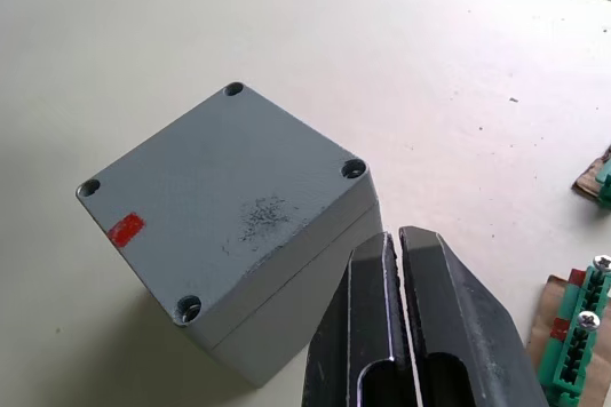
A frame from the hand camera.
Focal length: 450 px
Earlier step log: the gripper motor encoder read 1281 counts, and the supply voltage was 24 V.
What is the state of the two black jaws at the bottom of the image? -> Nearly closed, with a narrow gap
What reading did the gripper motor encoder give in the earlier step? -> The gripper motor encoder read 1281 counts.
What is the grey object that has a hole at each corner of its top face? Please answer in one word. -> Box
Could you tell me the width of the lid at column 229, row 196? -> Approx. 6.8 cm
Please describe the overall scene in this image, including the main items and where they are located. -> A grey box with a red mark and a dark scuffed patch on its top rests on a pale surface. Two black gripper jaws extend into view from the bottom edge. Green components with screws are partly visible at the right edge, near pieces of brown material.
